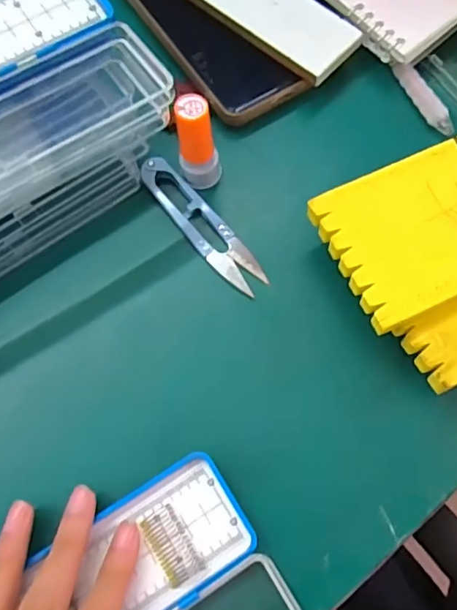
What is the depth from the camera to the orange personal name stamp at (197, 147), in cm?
29.4
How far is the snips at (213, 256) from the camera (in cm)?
30.4
